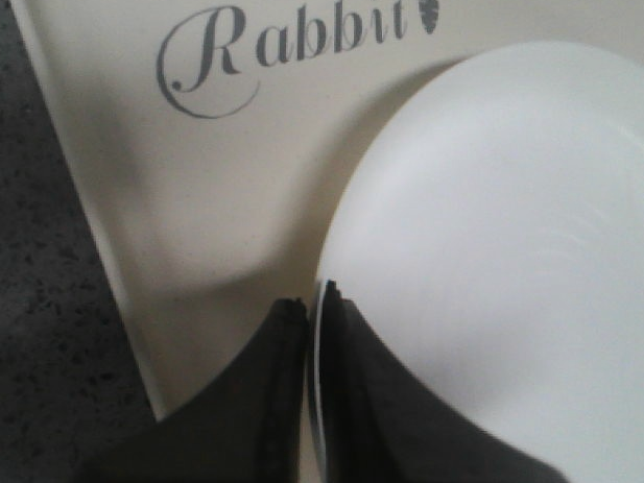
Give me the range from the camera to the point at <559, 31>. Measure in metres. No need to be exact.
Roughly 0.20 m from the viewpoint.
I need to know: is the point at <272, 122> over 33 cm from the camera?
No
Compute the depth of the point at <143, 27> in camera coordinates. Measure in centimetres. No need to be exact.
14 cm or so.
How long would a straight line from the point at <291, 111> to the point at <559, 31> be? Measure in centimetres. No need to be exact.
Roughly 12 cm.
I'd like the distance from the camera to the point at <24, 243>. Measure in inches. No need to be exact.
It's roughly 5 in from the lens.
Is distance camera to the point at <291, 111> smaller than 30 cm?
Yes
